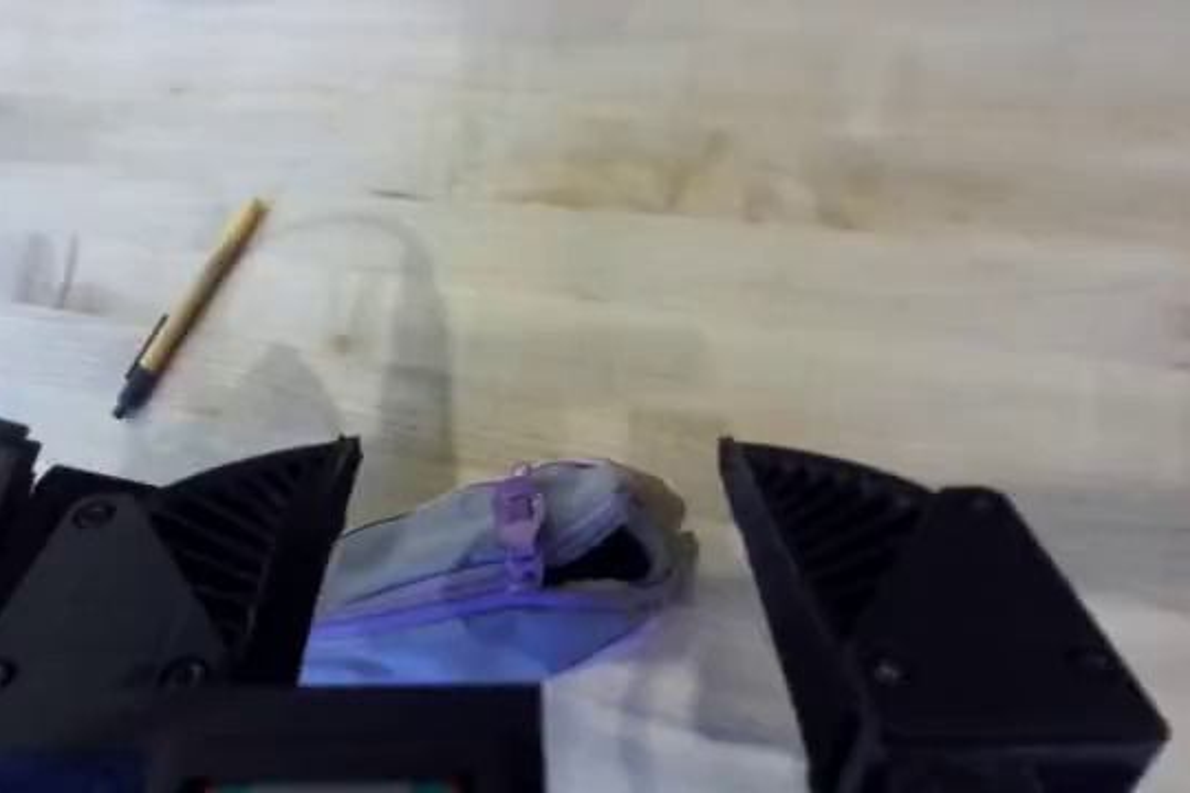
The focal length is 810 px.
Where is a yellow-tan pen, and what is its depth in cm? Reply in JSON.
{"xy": [195, 307], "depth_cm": 45.5}
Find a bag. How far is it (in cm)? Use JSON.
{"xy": [477, 584], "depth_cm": 28.6}
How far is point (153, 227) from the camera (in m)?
0.479
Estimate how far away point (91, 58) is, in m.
0.520
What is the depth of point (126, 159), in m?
0.495
